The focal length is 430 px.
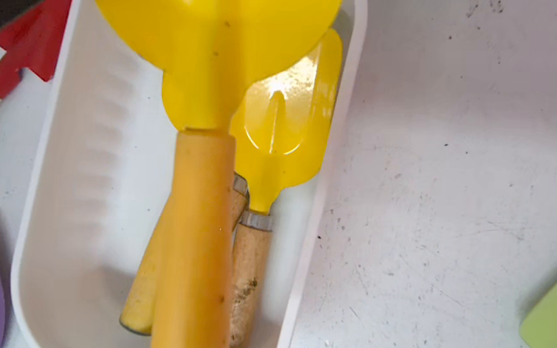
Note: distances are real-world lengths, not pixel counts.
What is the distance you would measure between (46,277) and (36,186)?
51 mm

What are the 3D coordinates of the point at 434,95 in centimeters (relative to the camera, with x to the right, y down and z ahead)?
(9.1, -4.2, 26.1)

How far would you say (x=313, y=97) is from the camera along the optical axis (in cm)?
25.1

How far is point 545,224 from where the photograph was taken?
0.797 ft

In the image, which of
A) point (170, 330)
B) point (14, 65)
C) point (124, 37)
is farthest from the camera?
point (14, 65)

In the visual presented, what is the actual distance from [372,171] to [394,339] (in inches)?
3.66

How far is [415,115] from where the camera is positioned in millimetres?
262

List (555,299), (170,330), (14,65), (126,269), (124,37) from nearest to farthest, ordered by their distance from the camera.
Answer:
(170,330)
(124,37)
(555,299)
(126,269)
(14,65)

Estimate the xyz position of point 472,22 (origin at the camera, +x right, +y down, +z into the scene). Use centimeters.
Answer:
(11.2, -8.1, 26.0)

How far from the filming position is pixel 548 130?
247mm

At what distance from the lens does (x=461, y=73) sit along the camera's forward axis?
0.258 m

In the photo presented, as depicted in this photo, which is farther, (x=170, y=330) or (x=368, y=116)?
(x=368, y=116)

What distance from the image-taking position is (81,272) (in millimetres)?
276

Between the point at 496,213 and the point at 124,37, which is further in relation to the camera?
the point at 496,213

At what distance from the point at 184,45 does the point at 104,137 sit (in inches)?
7.03

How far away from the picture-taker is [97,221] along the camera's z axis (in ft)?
0.944

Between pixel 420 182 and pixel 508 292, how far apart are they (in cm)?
7.3

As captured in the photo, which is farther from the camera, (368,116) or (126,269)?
(126,269)

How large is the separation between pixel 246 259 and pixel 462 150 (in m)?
0.138

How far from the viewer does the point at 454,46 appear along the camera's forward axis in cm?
26.1

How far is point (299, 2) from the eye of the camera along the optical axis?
13.1cm

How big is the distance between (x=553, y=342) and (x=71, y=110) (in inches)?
11.71

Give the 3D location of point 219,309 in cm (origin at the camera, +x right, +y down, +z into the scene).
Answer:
(-1.7, 3.5, 11.9)
